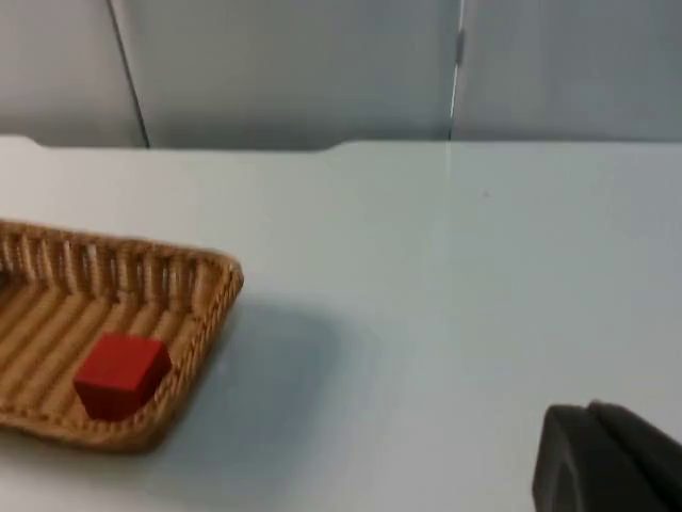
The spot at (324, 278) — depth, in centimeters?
approx. 63.8 centimeters
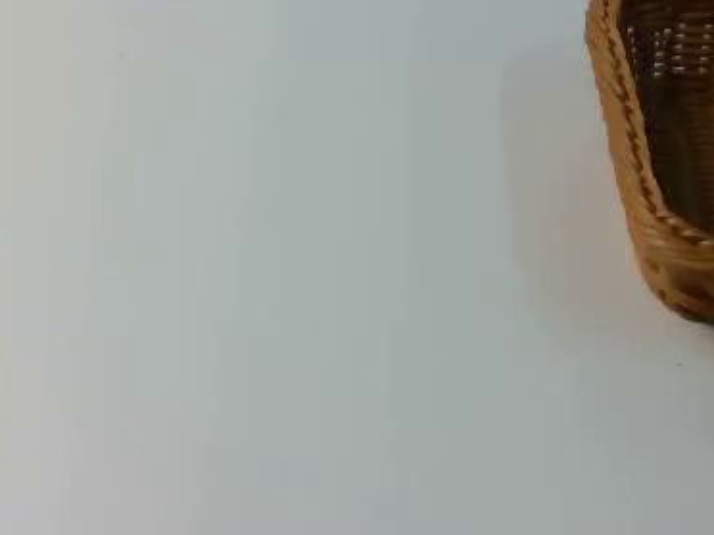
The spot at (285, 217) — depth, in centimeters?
approx. 55.7 centimeters
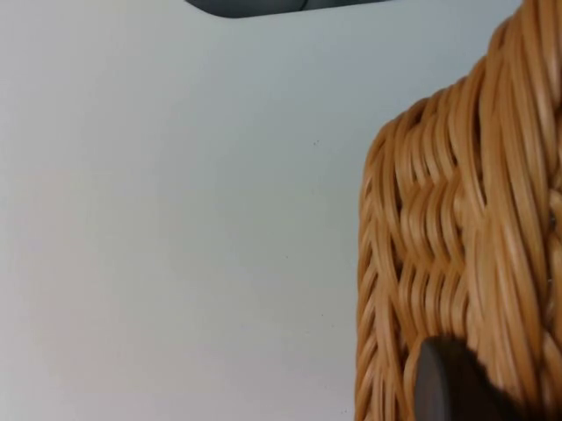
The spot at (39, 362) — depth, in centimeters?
approx. 31.0 centimeters
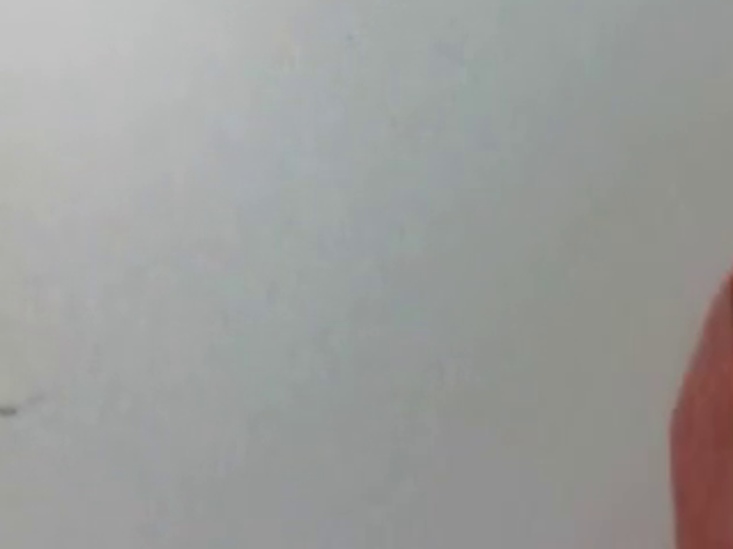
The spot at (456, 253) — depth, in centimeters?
approx. 17.2 centimeters
